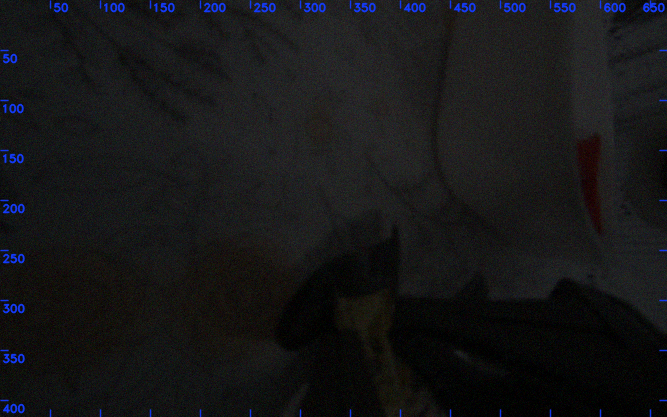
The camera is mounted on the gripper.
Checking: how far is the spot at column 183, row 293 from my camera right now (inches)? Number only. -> 3
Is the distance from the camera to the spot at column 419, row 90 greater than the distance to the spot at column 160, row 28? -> yes
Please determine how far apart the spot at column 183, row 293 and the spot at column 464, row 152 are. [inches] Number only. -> 6
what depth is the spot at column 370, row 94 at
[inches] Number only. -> 5
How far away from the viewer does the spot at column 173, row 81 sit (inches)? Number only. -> 3
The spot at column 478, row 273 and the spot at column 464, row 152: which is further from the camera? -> spot at column 478, row 273
